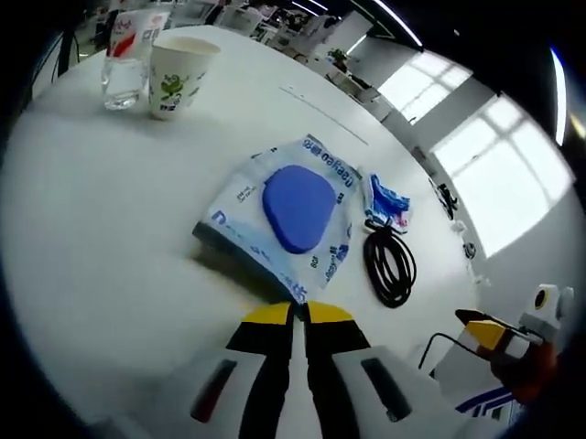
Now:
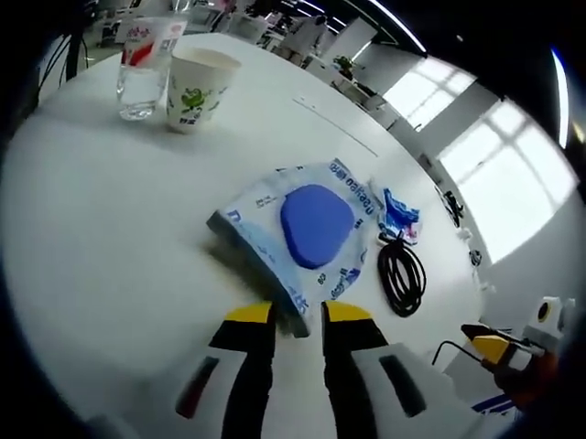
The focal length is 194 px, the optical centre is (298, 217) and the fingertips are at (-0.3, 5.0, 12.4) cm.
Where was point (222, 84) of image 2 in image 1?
[200, 69]
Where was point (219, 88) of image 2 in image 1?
[197, 73]
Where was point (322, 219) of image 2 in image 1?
[305, 203]
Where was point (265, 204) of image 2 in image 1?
[246, 197]
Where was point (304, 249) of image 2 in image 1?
[291, 235]
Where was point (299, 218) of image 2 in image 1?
[282, 204]
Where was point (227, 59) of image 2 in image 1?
[206, 45]
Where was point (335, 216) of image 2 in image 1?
[317, 195]
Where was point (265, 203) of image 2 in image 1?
[245, 196]
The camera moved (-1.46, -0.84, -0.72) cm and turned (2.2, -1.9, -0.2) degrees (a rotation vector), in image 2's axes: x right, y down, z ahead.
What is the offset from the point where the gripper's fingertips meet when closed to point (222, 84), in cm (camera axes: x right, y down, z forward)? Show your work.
Same point in image 1: (200, 69)
Lens distortion: too large to triangulate
Depth ≈ 13.4 cm
Right of the camera ≈ -6.8 cm
Down from the camera ≈ -12.0 cm
From the fingertips = (right, down, depth) - fingertips = (-6.8, -12.0, 13.4) - (-0.3, 5.0, 12.4) = (-6.5, -17.0, 1.0) cm
Between the fingers? no
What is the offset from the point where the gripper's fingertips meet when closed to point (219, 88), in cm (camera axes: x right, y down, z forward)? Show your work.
Same point in image 1: (197, 73)
Lens distortion: too large to triangulate
Depth ≈ 13.6 cm
Right of the camera ≈ -7.2 cm
Down from the camera ≈ -11.8 cm
From the fingertips = (right, down, depth) - fingertips = (-7.2, -11.8, 13.6) - (-0.3, 5.0, 12.4) = (-6.9, -16.8, 1.2) cm
Between the fingers? no
